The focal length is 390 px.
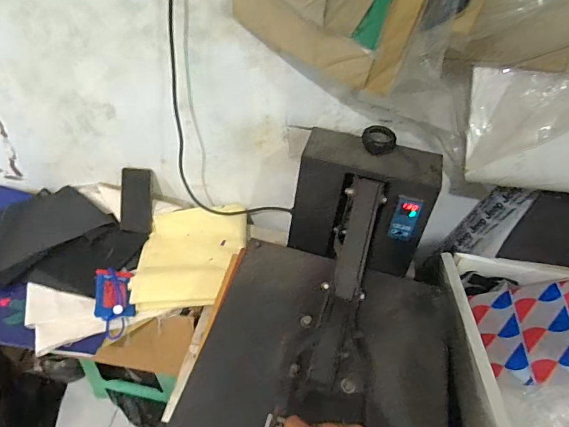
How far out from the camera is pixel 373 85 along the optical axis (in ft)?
1.91

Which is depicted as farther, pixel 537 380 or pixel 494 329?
pixel 494 329

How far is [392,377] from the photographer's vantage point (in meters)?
0.60

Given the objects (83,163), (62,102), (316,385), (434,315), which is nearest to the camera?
(316,385)

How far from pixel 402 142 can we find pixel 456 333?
378 mm

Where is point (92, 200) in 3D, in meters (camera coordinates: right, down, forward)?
(-0.511, -0.034, 1.042)

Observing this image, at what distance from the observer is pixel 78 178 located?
104.4cm

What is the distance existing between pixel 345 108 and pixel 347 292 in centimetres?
35.4

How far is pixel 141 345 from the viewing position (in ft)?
2.73

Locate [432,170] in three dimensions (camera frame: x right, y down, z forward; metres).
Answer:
(0.279, -0.082, 0.739)

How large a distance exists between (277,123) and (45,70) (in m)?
0.49

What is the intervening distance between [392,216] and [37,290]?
77.3 centimetres

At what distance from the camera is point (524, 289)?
828mm

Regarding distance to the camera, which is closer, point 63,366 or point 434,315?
point 434,315

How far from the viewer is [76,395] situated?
4.150ft

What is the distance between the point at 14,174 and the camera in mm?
1075

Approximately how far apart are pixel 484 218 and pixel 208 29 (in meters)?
0.64

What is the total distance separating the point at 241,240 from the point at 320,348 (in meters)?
0.39

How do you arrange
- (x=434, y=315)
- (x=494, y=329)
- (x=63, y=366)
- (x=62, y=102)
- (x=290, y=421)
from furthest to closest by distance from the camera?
(x=63, y=366) → (x=62, y=102) → (x=494, y=329) → (x=434, y=315) → (x=290, y=421)

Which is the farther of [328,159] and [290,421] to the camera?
[328,159]

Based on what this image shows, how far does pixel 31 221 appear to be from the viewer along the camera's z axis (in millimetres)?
984

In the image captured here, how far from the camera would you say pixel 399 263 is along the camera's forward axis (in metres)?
0.80

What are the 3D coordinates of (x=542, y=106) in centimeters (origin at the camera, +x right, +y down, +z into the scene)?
(35.3, -14.6, 53.7)
